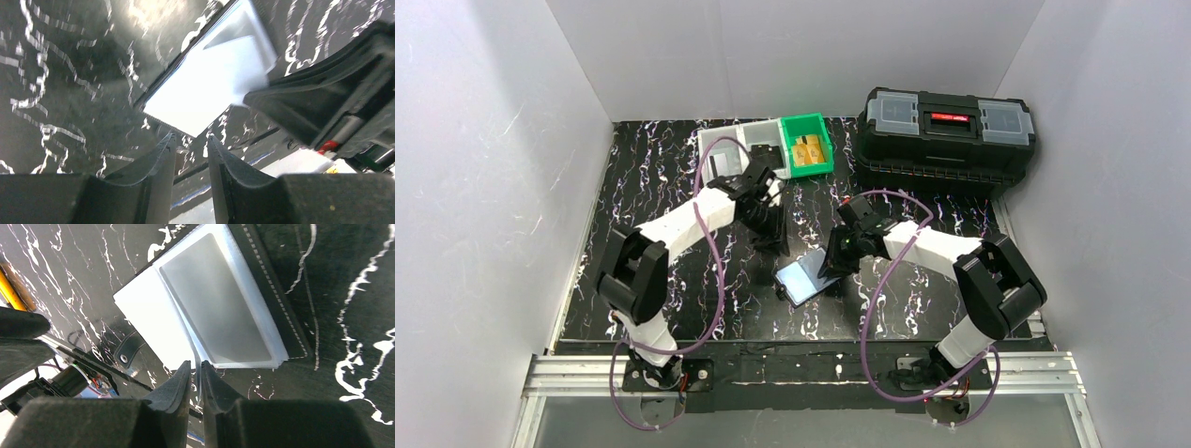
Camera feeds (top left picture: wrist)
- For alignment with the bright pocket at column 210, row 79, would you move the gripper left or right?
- right
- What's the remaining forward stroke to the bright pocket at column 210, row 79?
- 0.089 m
